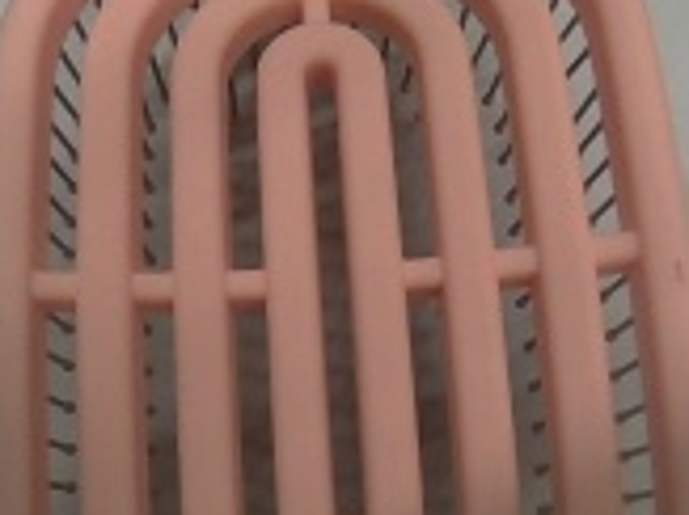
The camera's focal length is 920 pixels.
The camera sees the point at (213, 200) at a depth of 10.0 cm.
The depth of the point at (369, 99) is 10.5 cm.
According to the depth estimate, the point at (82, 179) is 9.9 cm from the camera.
